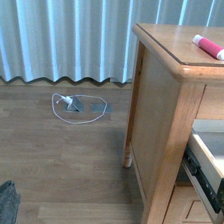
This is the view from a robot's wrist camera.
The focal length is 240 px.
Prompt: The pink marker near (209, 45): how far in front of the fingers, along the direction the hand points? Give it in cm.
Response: 34.2 cm

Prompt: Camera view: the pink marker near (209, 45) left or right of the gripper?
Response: Right

